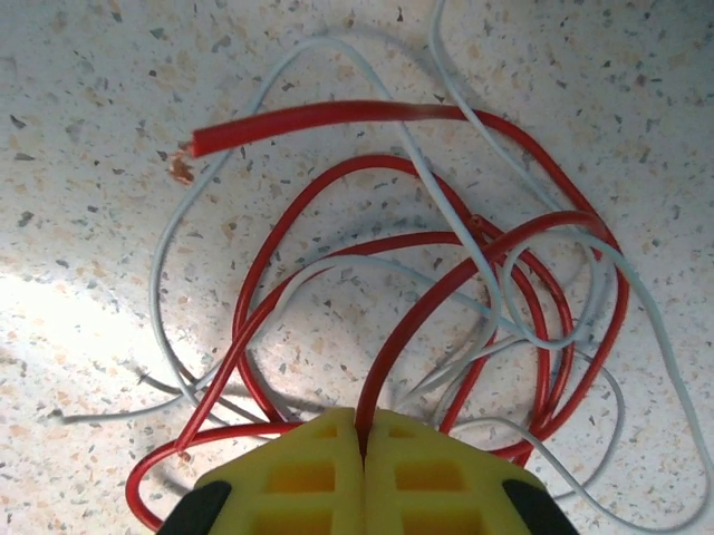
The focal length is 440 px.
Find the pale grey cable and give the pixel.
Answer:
[157,269]

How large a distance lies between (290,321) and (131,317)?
4.1 centimetres

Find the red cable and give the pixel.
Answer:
(336, 112)

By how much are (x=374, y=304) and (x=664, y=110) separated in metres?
0.10

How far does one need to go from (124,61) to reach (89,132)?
0.02m

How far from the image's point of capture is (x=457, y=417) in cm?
13.9

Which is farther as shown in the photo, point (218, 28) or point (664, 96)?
point (664, 96)

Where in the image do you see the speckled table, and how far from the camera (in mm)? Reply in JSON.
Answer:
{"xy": [90, 67], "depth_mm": 97}

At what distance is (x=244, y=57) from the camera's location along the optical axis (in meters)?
0.10

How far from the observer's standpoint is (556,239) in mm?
127

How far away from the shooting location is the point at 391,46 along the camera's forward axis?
0.349 ft

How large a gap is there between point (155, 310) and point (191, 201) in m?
0.03

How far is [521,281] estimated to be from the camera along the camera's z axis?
5.00 inches

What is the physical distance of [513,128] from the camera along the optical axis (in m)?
0.12

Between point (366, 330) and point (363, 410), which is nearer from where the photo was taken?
point (363, 410)

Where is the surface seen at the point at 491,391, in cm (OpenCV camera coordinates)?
(4.2, 3.8, 13.8)

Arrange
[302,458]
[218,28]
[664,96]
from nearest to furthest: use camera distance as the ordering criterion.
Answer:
[302,458] < [218,28] < [664,96]

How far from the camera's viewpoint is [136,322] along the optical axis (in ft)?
0.37

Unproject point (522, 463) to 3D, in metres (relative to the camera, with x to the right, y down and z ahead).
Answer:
(0.055, 0.064, 0.146)

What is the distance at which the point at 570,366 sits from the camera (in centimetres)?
13.8
